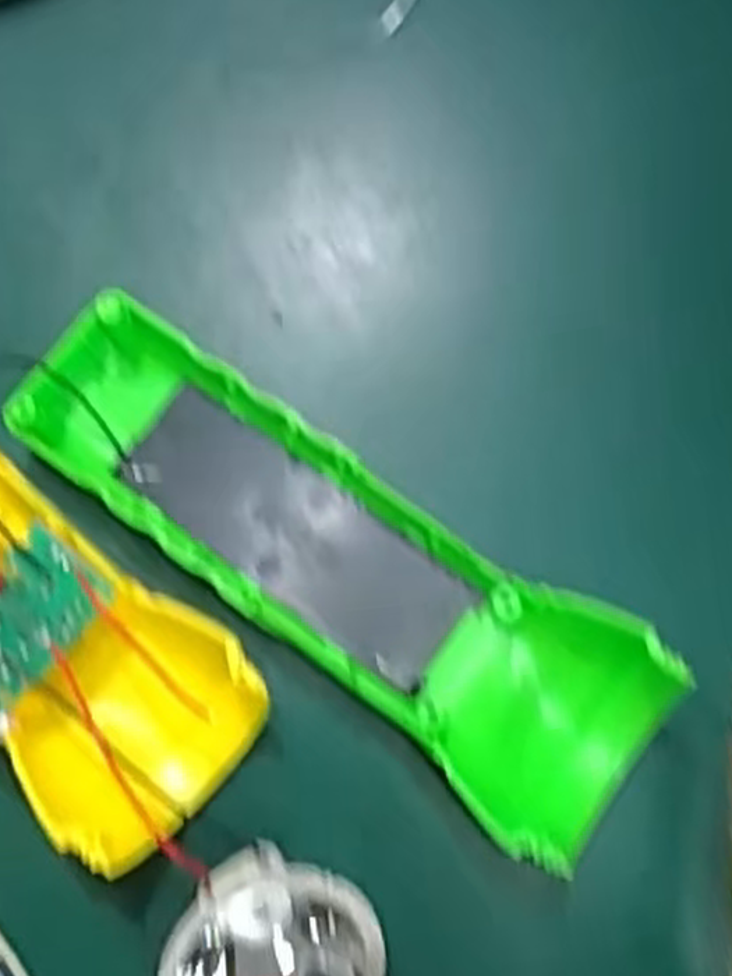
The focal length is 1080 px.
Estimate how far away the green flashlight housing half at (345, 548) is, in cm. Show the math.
Edge pixels: (76, 314), (627, 778)
True span ≈ 16.4 cm
Apparent span = √((627 − 76)² + (778 − 314)²) = 720 px
Distance from the camera = focal length × true span ÷ apparent span = 1080 × 16.4 ÷ 720 = 24.6 cm
